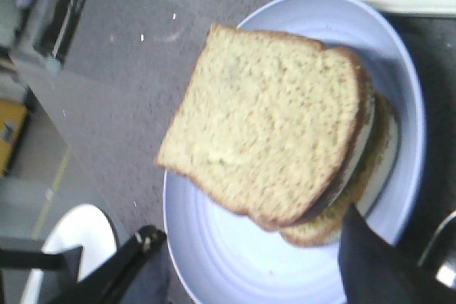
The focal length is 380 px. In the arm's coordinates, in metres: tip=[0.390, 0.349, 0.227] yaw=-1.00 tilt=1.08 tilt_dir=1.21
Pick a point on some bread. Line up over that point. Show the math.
Bread: at (275, 113)
Spot straight below the gripper: (422, 273)
Offset right in the image ≈ -0.034 m
Offset up in the image ≈ 0.082 m
Image right, in the arm's axes = (cos(yaw), sin(yaw)) = (cos(-1.00), sin(-1.00)) = (0.540, -0.841)
Image up, in the arm's axes = (-sin(yaw), cos(yaw)) = (0.841, 0.540)
Move = offset right × image right + offset up × image up = -0.034 × (0.540, -0.841) + 0.082 × (0.841, 0.540) = (0.051, 0.073) m
Target = tip + move = (0.390, 0.349) + (0.051, 0.073) = (0.441, 0.422) m
Distance to move = √(0.051² + 0.073²) = 0.089 m
Lined up already (within 0.02 m)? 0.089 ≥ 0.02, so no
